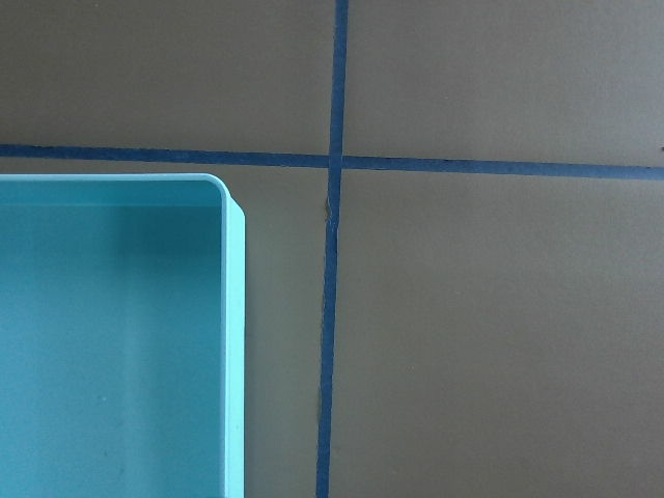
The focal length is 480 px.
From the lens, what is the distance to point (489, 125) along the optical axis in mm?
388

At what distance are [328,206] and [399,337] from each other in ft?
0.394

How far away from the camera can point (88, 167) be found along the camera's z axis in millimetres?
387

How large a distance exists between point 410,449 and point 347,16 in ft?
1.160

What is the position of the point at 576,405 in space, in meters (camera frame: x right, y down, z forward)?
(0.196, 0.127, 0.387)

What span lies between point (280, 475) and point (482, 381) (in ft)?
0.589

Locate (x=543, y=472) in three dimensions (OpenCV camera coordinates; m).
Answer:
(0.169, 0.182, 0.386)

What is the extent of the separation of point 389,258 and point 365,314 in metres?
0.049

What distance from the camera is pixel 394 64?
38.8cm

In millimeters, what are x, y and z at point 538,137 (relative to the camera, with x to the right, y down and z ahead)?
(166, -89, 388)

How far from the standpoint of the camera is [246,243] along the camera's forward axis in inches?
15.20

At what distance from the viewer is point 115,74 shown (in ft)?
1.268

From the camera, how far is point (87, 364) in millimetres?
380

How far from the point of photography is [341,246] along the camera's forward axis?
387 millimetres

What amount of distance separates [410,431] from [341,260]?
14.8 centimetres

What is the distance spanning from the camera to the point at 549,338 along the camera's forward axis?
1.270 ft

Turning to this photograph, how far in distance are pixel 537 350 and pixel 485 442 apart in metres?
0.086

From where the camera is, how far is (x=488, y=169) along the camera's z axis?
0.387 m
